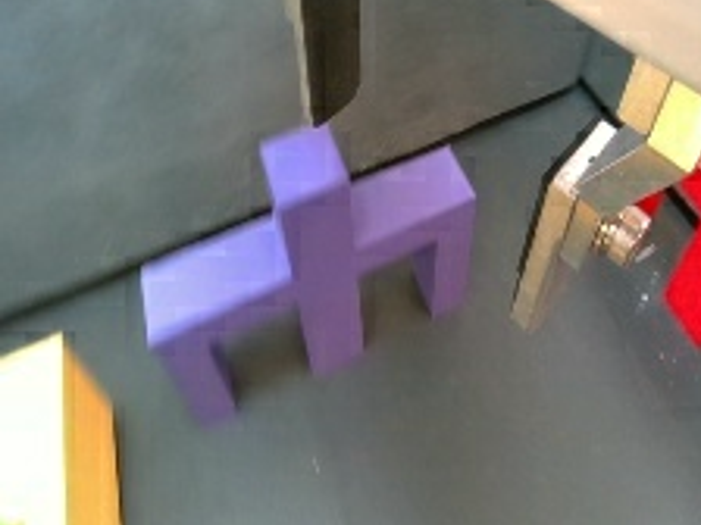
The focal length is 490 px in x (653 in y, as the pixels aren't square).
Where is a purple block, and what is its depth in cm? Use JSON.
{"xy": [323, 232], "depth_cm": 21.0}
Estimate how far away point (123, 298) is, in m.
0.298
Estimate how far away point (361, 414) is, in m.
0.260
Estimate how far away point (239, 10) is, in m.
0.301
